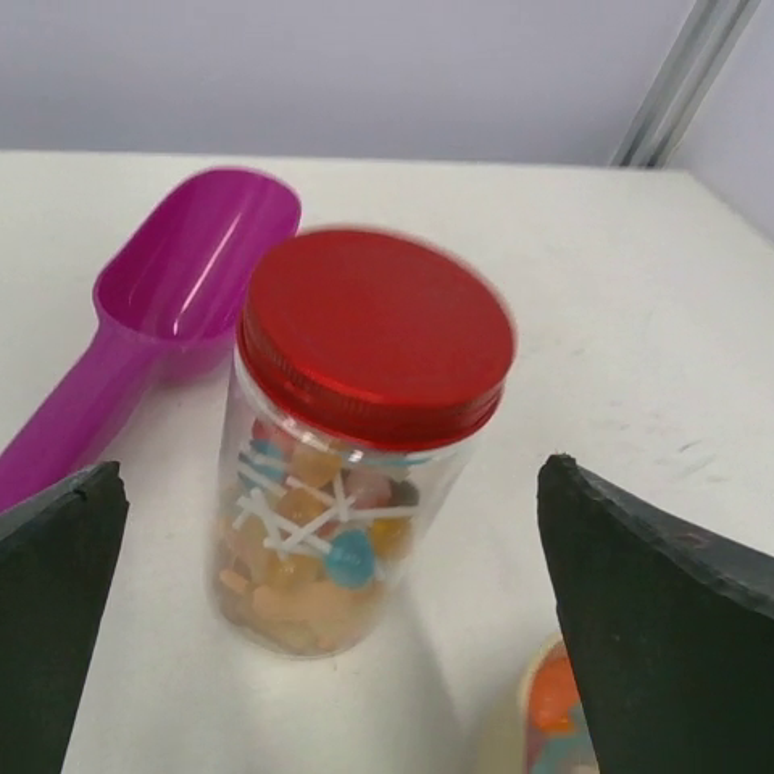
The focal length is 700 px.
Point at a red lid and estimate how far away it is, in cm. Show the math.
Pixel: (376, 323)
Edge pixels: (247, 298), (502, 378)
Size in pixels = √((502 - 247)² + (378 - 298)²) = 267 px
True size ≈ 5.7 cm
Distance from the camera = focal length × true size / size in pixels = 700 × 5.7 / 267 = 14.9 cm
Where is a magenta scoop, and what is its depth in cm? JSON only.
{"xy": [171, 282], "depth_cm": 29.5}
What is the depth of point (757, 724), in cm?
7.4
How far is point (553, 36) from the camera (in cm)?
51.4
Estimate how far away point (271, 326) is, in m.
0.145
